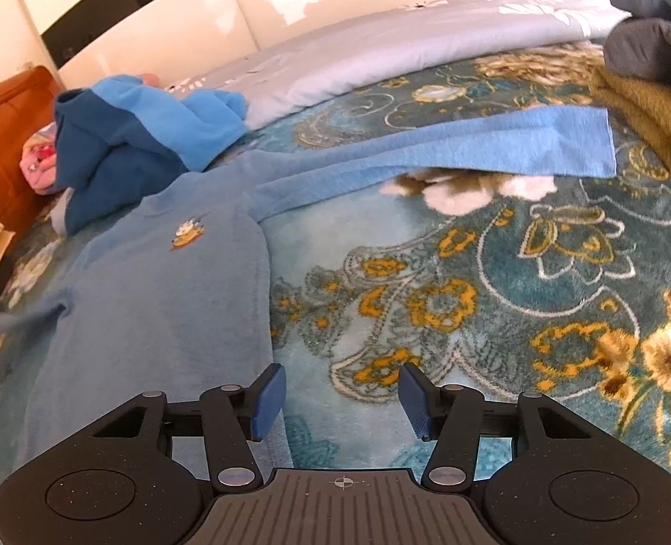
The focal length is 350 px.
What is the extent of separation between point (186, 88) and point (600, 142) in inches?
51.99

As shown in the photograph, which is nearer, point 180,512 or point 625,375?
point 180,512

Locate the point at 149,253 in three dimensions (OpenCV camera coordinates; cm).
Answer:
(-21.7, -2.4, 37.5)

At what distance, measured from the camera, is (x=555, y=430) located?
70 mm

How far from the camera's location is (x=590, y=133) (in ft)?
0.717

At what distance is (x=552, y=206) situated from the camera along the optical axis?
0.683 feet

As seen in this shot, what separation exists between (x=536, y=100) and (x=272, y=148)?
13.38 inches

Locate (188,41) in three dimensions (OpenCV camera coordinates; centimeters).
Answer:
(-75.7, -119.6, 142.9)

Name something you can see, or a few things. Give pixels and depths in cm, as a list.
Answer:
- floral blanket (490,298): 18.1 cm

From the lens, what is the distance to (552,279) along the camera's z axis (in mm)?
174

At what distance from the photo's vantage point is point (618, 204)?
0.615 ft

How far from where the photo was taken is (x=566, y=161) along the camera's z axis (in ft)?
0.745

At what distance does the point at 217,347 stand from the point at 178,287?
10.1cm

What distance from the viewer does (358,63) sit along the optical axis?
19.78 inches

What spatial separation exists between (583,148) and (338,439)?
27.5cm

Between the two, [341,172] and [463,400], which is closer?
[463,400]

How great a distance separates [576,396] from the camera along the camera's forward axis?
0.129 metres

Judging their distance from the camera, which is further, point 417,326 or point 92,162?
point 92,162
